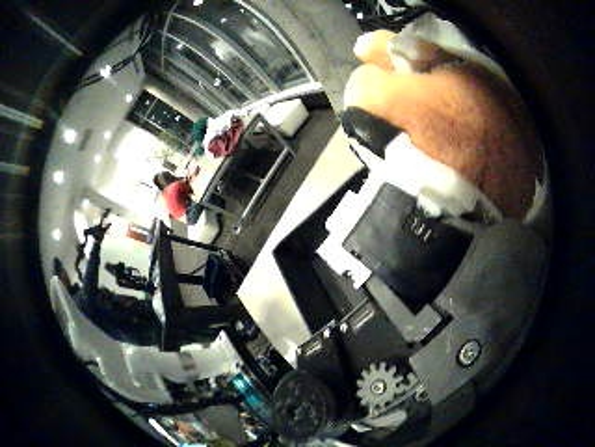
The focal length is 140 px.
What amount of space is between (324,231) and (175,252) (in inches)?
152.78

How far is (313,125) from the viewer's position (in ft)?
5.312

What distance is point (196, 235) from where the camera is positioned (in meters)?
1.673

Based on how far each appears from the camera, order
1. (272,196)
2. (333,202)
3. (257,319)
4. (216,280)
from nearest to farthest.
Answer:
(333,202), (257,319), (216,280), (272,196)

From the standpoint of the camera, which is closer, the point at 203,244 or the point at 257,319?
the point at 257,319

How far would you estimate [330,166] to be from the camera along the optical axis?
1.351 feet

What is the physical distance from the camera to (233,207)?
181.2 cm

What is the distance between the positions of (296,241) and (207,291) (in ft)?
4.487

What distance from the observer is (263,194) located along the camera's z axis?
63.82 inches

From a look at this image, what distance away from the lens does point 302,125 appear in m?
1.740

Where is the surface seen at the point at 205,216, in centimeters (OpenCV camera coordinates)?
(-123.3, -4.4, 172.7)

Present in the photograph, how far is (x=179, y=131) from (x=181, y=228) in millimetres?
3959

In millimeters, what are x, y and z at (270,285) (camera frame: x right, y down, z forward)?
(-73, 195, 390)

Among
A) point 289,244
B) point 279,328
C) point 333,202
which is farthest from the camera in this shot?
point 279,328

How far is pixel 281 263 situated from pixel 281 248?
30 mm

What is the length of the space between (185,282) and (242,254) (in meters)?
0.660

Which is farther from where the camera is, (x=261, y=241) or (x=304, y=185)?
(x=261, y=241)

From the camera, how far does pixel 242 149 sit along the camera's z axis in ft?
7.935

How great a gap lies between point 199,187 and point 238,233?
706 millimetres

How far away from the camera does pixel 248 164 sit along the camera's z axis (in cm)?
204.1

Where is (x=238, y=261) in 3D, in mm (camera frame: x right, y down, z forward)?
(-620, 459, 1452)

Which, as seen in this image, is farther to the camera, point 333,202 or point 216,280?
point 216,280

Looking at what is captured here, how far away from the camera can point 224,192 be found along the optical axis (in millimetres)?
2121
